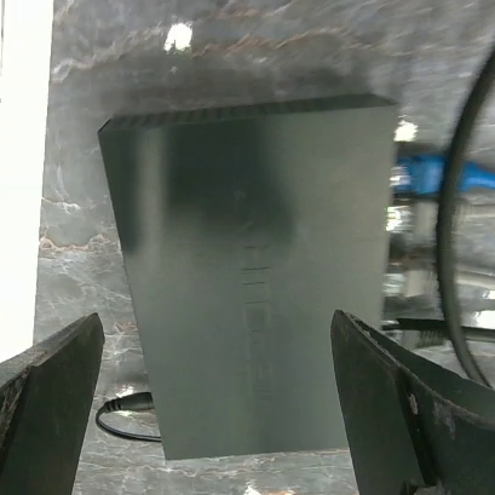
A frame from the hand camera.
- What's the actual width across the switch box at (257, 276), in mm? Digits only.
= 99
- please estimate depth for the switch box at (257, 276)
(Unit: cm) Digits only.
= 18.2
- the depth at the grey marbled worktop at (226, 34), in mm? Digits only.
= 165
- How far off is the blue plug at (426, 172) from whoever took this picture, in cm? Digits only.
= 18.7
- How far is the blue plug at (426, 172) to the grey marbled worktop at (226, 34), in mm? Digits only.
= 93
